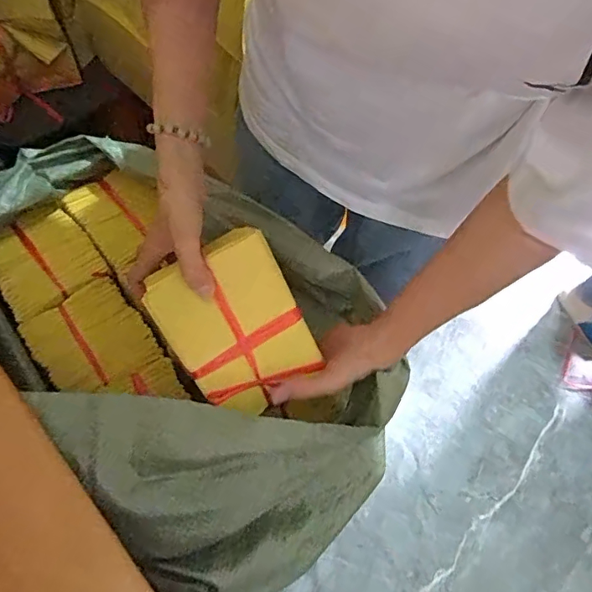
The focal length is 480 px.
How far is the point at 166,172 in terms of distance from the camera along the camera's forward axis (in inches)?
17.10

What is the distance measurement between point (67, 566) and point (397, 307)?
342 millimetres

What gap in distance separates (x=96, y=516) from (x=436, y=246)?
49.4 centimetres

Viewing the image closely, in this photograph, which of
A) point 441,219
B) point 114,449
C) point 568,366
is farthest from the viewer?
point 568,366

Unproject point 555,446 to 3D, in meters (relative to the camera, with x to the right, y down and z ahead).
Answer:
(0.650, 0.377, 1.202)

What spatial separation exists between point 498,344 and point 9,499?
3.988 ft

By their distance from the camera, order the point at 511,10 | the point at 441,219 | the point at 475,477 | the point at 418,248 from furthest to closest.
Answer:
the point at 475,477
the point at 418,248
the point at 441,219
the point at 511,10

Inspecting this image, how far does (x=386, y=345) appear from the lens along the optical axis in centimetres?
45.7

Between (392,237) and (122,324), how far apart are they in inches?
14.81

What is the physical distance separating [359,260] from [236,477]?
0.367 metres

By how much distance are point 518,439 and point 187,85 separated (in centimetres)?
115.1

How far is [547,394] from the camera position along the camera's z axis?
1.256 meters

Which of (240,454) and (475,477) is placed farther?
(475,477)

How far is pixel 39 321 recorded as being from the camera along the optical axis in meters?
0.554

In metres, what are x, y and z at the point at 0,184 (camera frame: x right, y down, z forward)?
(-0.363, -0.136, 0.589)

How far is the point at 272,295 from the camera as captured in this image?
1.583ft

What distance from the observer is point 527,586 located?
1.055m

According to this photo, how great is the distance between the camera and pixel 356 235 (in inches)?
27.55

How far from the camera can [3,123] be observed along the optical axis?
0.957 meters

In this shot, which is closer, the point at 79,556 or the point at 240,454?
the point at 79,556

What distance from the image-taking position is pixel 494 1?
0.232 m

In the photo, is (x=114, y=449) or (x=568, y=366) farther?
(x=568, y=366)

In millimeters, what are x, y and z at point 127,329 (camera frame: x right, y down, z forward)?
(-201, 40, 571)
